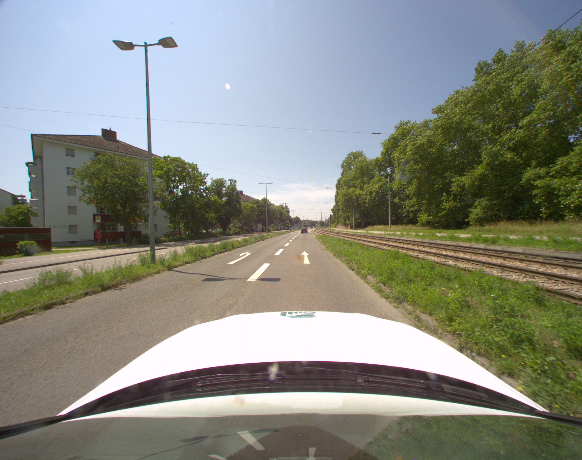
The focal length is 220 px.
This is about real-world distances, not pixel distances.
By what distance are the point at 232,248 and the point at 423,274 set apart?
12655mm

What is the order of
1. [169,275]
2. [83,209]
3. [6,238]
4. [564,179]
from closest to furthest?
1. [169,275]
2. [6,238]
3. [564,179]
4. [83,209]

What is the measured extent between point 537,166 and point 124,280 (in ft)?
127

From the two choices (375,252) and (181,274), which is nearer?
(181,274)

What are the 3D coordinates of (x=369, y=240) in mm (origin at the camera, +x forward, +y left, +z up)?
(21268, -7266, -1156)

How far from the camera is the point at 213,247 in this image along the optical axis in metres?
13.1

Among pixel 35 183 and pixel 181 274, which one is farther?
pixel 35 183

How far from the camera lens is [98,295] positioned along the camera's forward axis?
5157 millimetres

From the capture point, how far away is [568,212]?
67.7ft

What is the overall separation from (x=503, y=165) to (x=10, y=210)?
88.4m

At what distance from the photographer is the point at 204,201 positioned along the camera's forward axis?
1541 inches

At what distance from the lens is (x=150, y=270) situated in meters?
7.49

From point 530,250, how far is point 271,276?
37.9 ft

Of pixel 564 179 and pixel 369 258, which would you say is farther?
pixel 564 179

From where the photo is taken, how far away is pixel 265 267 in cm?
856

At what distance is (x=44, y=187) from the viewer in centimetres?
3201

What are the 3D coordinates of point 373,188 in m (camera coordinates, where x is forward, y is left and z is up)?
(49.90, -18.05, 9.08)

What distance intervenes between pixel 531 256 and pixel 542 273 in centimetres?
426

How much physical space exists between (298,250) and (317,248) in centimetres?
203

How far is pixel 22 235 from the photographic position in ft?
58.8

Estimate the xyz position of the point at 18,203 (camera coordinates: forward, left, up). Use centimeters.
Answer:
(5530, 7010, 643)

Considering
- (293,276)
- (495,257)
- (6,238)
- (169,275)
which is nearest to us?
(293,276)

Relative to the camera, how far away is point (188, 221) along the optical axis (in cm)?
3634
